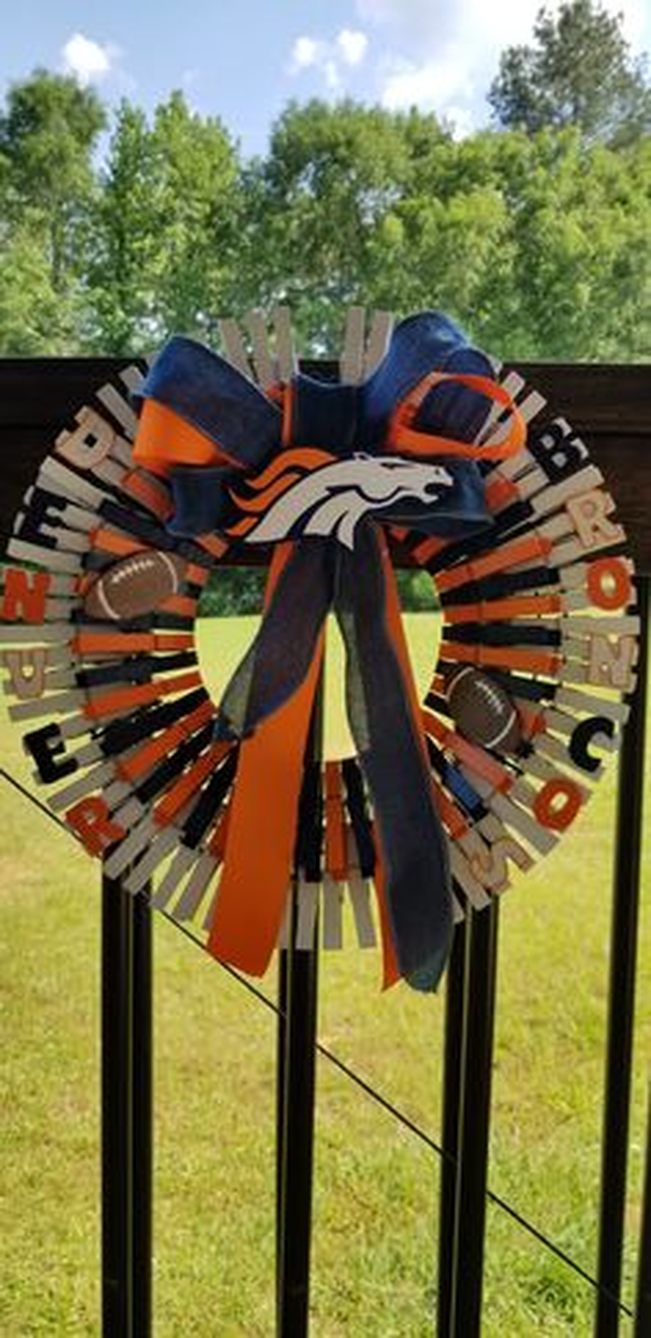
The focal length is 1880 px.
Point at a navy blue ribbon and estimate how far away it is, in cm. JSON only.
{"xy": [346, 577], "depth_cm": 130.6}
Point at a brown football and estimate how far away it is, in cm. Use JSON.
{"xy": [133, 586], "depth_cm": 130.5}
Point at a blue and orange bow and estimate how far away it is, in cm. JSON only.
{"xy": [318, 572], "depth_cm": 130.5}
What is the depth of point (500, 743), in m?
1.33
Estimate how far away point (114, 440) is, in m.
1.32
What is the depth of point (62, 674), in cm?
131.6
